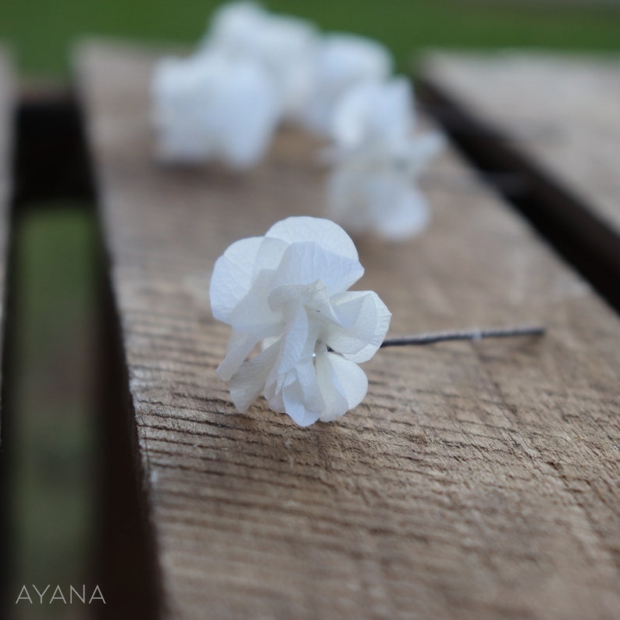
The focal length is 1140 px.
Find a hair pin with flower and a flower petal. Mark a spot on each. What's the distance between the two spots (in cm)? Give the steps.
Hair pin with flower: pixel (305, 320), depth ~ 19.7 cm
Flower petal: pixel (315, 234), depth ~ 20.1 cm
Gap in the image plane ~ 1.5 cm
Depth gap = 20.1 - 19.7 = 0.4 cm
Total distance = sqrt(gap in the image plane**2 + depth gap**2) = sqrt(1.5**2 + 0.4**2) = 1.6 cm
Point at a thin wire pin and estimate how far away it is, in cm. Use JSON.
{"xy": [462, 336], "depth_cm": 24.3}
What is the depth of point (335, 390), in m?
0.204
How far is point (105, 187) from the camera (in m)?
0.316
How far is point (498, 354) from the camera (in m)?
0.240
